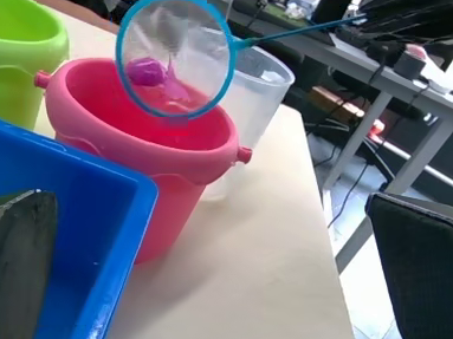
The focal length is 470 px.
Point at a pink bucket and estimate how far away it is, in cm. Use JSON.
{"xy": [186, 154], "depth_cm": 22.9}
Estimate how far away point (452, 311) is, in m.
0.071
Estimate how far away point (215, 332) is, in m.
0.273
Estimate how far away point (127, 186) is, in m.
0.214
